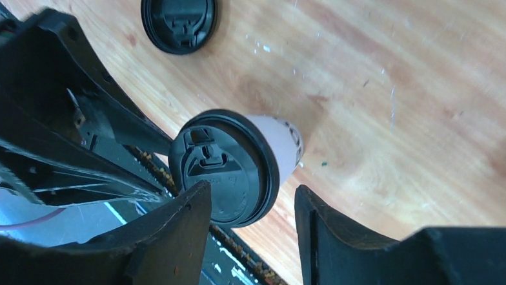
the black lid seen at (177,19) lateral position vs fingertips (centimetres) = 9 left
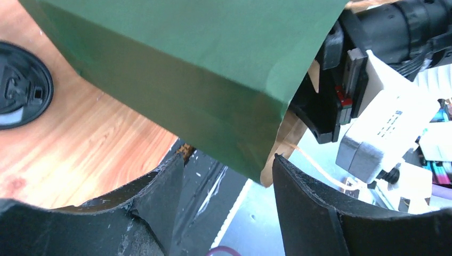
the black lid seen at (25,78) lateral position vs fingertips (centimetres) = 22 left
